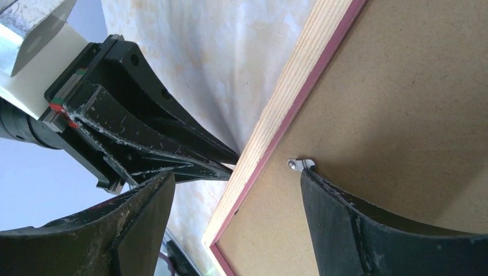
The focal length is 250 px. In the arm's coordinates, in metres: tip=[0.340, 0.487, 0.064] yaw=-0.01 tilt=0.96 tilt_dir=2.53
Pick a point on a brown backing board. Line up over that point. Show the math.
Brown backing board: pixel (388, 127)
Where the gripper would land: (272, 159)
Offset right in the picture ≈ 0.064 m
Offset up in the picture ≈ 0.039 m
Picture right, in the arm's axes = (cos(yaw), sin(yaw)) = (cos(-0.01), sin(-0.01)) = (1.000, -0.010)
Picture up, in the arm's axes = (-sin(yaw), cos(yaw)) = (0.010, 1.000)
Move = offset right * picture right + offset up * picture up = 0.064 * (1.000, -0.010) + 0.039 * (0.010, 1.000) = (0.064, 0.038) m
Target = tip + move = (0.340, 0.487) + (0.064, 0.038) = (0.404, 0.525) m
Length of the move = sqrt(0.064^2 + 0.038^2) = 0.074 m
Lined up before the move (within 0.02 m)? 0.074 >= 0.02, so no
